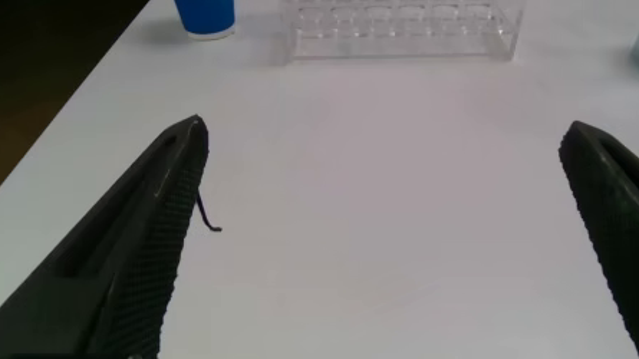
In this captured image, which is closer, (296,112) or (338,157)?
(338,157)

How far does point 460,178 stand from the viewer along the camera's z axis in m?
0.35

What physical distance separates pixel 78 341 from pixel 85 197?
0.32 m

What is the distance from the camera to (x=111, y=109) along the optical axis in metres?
0.43

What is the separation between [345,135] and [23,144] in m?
1.62

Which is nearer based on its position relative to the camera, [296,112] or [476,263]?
[476,263]

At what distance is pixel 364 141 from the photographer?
0.38 m

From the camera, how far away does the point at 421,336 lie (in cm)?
26.2

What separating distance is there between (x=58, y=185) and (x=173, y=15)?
0.976ft

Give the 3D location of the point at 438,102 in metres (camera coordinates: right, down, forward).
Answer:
(0.109, -0.070, 0.416)

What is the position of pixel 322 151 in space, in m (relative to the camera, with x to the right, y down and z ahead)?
(0.003, -0.023, 0.376)

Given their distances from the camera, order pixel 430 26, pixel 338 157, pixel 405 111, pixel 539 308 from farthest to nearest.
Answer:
1. pixel 430 26
2. pixel 405 111
3. pixel 338 157
4. pixel 539 308

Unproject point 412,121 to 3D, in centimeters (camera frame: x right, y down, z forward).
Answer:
(8.1, -5.1, 39.8)

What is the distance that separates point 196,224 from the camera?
327 mm

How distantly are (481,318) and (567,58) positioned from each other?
32.9 centimetres

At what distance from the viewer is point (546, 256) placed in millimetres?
293

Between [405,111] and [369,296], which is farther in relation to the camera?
[405,111]

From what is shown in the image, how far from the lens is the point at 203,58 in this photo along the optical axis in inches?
19.35

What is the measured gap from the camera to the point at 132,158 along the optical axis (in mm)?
380

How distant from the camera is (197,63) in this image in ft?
1.59

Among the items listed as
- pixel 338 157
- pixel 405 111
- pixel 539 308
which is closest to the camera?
pixel 539 308

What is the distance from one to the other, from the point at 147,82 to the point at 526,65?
38.1cm

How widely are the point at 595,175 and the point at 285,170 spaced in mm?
276
